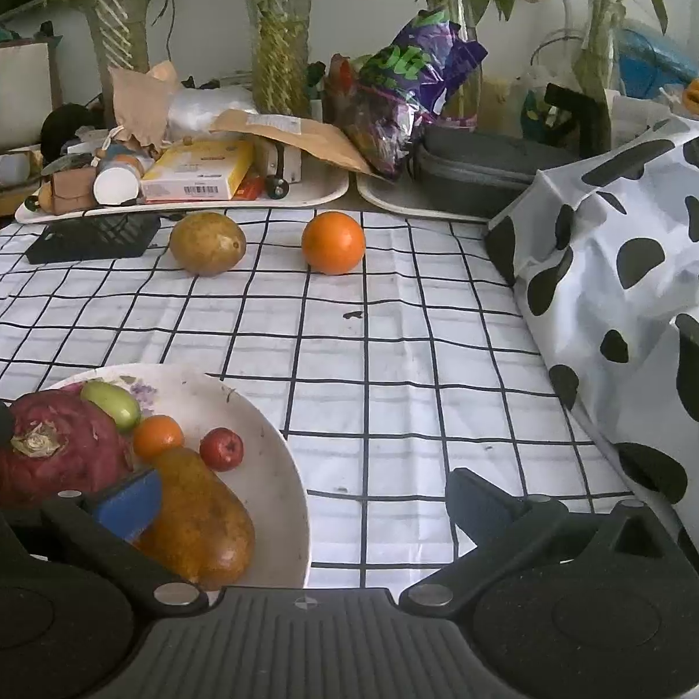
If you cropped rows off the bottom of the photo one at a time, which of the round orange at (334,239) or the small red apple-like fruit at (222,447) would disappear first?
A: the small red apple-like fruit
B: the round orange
A: the small red apple-like fruit
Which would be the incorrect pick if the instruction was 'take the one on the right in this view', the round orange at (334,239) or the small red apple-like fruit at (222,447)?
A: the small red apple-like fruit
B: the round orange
A: the small red apple-like fruit
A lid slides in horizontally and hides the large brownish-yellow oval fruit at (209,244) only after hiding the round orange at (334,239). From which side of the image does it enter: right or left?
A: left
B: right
B: right
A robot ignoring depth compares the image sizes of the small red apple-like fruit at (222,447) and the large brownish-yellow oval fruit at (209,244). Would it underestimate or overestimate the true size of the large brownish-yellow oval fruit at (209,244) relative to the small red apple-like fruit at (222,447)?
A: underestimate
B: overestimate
A: underestimate
